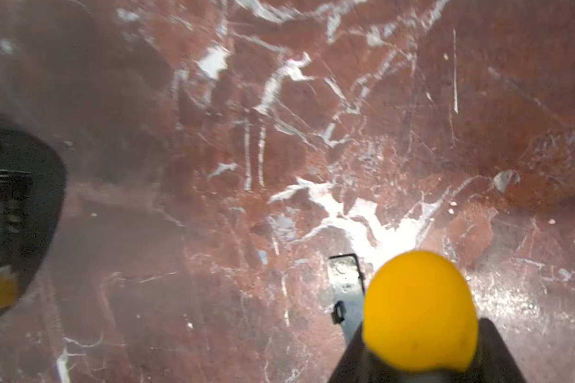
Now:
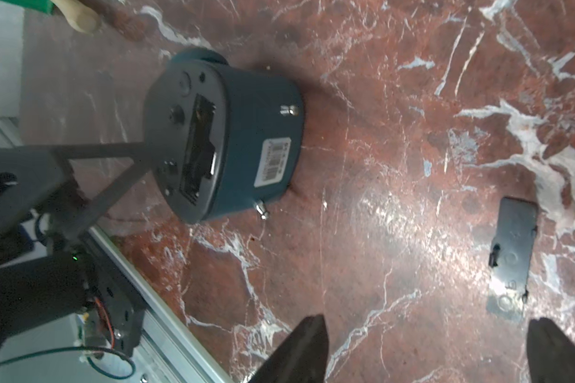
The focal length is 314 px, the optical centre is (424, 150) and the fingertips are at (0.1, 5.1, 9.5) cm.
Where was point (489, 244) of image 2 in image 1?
[333, 304]
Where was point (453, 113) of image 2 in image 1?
[266, 201]
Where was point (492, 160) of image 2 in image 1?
[309, 230]
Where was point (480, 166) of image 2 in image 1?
[302, 239]
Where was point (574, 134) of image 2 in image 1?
[358, 187]
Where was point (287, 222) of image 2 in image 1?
[161, 357]
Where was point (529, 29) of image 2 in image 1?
[295, 114]
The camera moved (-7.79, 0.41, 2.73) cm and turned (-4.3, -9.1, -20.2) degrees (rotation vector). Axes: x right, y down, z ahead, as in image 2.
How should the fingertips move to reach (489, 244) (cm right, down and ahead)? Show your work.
In image 1: (333, 304)
Lens distortion: small
With the camera's turn undone = (333, 304) rotated by (4.3, 9.1, 20.2) degrees = (346, 241)
Disparity in x = 346 - 489 = -143 px
Pixels from centre = 346 - 424 = -78 px
Depth = (focal length * move right - pixels from centre * move ahead) / disparity = (314 * (-7.79) - (-78) * 2.73) / (-143) = (-2446.06 - (-212.94)) / (-143) = -2233.12 / (-143) = 15.6 cm
Right of the camera: about 3.2 cm
Down from the camera: about 4.4 cm
From the fingertips = (right, down, depth) - fingertips = (3.2, 4.4, 15.6) - (0.1, 5.1, 9.5) = (3.1, -0.7, 6.1) cm
Is that point where the fingertips would close? no
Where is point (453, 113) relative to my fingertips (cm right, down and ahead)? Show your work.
In image 1: (266, 201)
Lens distortion: small
With the camera's turn undone = (266, 201) rotated by (4.3, 9.1, 20.2) degrees = (321, 130)
Disparity in x = 321 - 453 = -132 px
Pixels from centre = 321 - 424 = -103 px
Depth = (focal length * move right - pixels from centre * move ahead) / disparity = (314 * (-7.79) - (-103) * 2.73) / (-132) = (-2446.06 - (-281.19)) / (-132) = -2164.87 / (-132) = 16.4 cm
Right of the camera = (x - centre x) * depth / focal length = (453 - 424) * 16.4 / 314 = 1.5 cm
Down from the camera = (y - centre y) * depth / focal length = (113 - 150) * 16.4 / 314 = -1.9 cm
From the fingertips = (right, down, depth) - fingertips = (1.5, -1.9, 16.4) - (0.1, 5.1, 9.5) = (1.4, -7.0, 6.9) cm
Is that point where the fingertips would close? no
